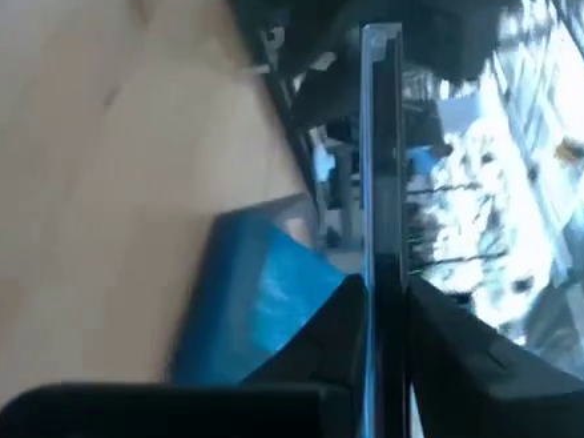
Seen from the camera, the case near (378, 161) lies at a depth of 3.9 inches.
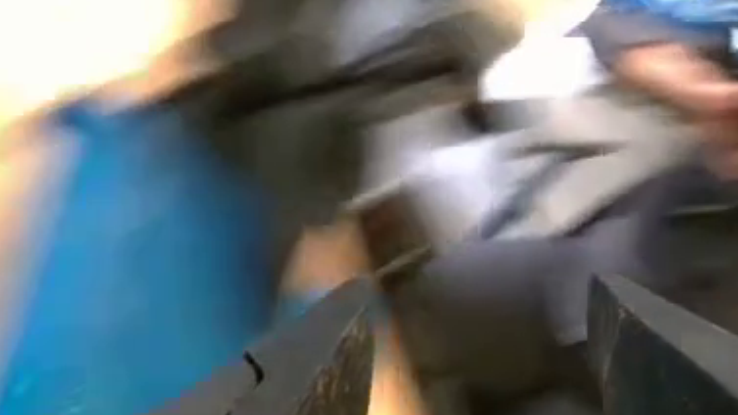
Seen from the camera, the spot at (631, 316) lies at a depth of 3.3 inches.
